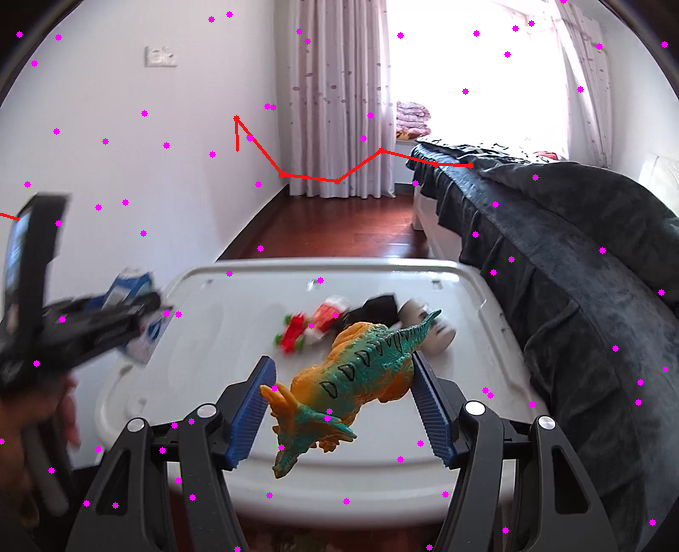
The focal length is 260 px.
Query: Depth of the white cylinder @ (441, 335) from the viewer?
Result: Estimated at 0.314 m.
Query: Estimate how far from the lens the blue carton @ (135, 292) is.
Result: About 0.170 m.
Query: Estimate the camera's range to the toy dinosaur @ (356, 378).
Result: That's 0.088 m.
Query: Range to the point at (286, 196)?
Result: It's about 1.935 m away.
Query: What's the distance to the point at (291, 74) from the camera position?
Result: Estimated at 1.346 m.
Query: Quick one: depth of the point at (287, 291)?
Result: 0.458 m, roughly.
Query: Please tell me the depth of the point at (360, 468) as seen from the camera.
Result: 0.225 m.
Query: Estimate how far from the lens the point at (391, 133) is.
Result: It's 1.611 m away.
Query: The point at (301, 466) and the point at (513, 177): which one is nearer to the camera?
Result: That would be the point at (301, 466).
